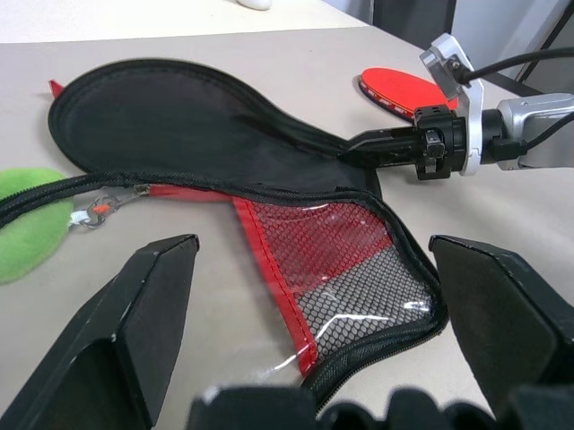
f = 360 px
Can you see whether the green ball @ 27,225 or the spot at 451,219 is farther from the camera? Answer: the spot at 451,219
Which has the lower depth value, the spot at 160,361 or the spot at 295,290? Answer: the spot at 160,361
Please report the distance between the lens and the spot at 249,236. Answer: 0.24 m
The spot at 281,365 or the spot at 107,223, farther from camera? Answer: the spot at 107,223
